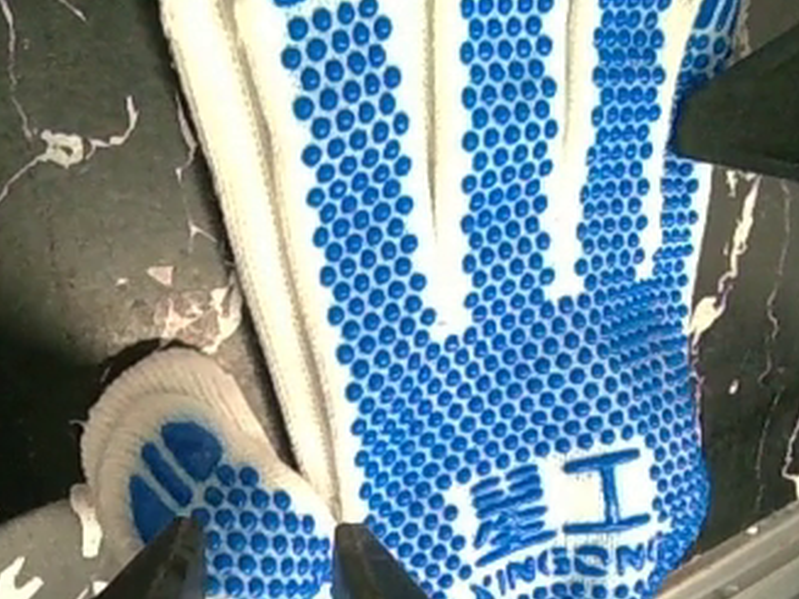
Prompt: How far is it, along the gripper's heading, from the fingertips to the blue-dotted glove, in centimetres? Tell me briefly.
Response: Around 6.5 cm forward.

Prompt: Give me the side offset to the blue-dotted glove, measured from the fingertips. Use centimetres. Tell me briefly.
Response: About 2.7 cm right.

